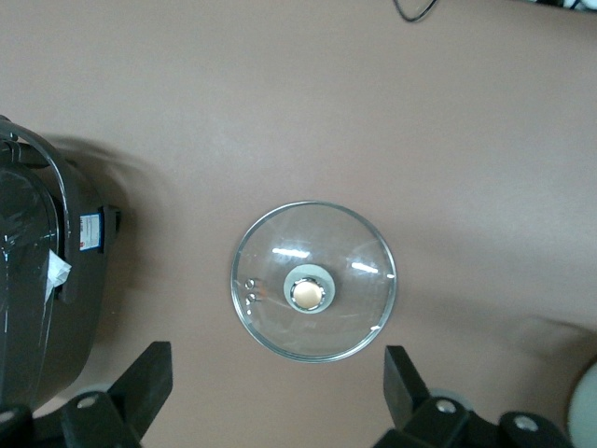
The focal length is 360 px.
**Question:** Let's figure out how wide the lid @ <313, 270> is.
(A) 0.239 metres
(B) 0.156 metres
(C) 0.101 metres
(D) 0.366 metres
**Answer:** (A)

